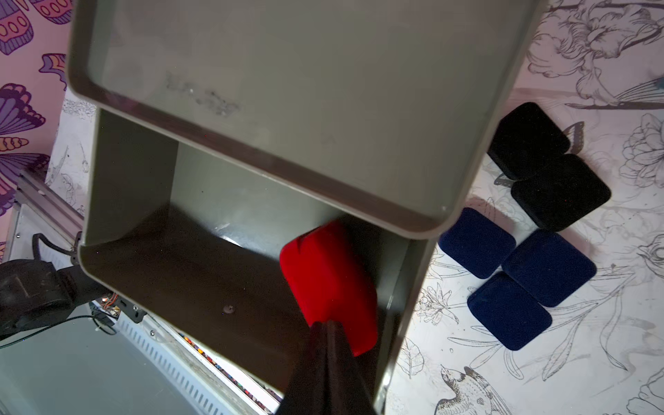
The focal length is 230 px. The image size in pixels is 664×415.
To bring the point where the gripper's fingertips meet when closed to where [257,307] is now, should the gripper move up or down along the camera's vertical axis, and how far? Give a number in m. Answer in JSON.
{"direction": "down", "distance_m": 0.019}

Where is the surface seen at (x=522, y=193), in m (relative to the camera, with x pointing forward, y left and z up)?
(0.231, -0.195, 0.009)

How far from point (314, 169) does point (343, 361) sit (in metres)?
0.062

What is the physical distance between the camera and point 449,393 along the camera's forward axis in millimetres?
285

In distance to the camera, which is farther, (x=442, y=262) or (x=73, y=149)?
(x=73, y=149)

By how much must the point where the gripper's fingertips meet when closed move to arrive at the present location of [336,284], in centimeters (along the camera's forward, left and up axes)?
(0.3, -0.4, 1.9)

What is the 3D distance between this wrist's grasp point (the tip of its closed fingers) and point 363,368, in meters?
0.048

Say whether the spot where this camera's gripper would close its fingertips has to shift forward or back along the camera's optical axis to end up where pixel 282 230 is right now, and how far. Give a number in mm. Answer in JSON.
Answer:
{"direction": "forward", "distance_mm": 73}

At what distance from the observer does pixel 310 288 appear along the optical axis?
101 millimetres

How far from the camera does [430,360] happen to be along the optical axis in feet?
0.945

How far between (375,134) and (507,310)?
263 millimetres

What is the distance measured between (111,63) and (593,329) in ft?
1.472

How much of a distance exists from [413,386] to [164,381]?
42.6 cm

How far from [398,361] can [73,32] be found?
1.297ft

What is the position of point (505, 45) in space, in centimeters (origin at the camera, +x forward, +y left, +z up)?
(7.3, -5.7, 4.7)

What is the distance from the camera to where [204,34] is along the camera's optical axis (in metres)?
0.106

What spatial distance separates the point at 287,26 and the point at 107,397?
70.8 cm

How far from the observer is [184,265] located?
0.185m

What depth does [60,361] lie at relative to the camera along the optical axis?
504 millimetres

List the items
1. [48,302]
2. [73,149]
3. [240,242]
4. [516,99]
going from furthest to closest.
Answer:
[73,149]
[48,302]
[516,99]
[240,242]

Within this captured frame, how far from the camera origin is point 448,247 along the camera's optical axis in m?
0.256

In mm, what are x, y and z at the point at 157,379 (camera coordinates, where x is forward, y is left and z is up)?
(422, 306, -298)

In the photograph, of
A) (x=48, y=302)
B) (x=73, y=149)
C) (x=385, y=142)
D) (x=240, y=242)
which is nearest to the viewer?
(x=385, y=142)

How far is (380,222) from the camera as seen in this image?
81mm

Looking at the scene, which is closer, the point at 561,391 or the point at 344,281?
the point at 344,281

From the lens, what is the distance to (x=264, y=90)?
10.0 centimetres

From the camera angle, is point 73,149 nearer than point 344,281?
No
